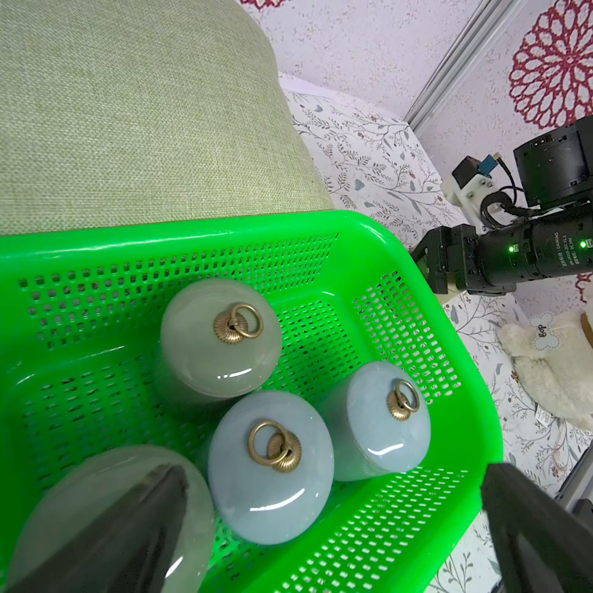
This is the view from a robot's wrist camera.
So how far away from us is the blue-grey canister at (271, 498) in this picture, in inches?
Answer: From the lens, the blue-grey canister at (271, 498) is about 7.1in away.
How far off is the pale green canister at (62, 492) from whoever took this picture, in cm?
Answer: The distance from the camera to the pale green canister at (62, 492) is 14.5cm.
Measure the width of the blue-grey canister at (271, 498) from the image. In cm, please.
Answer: A grasp on the blue-grey canister at (271, 498) requires a jaw opening of about 7.4cm.
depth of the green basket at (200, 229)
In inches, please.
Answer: Relative to the camera, the green basket at (200, 229) sits at a depth of 9.2in.
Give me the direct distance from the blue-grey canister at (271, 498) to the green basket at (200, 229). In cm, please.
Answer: The actual distance between the blue-grey canister at (271, 498) and the green basket at (200, 229) is close to 16.9cm.
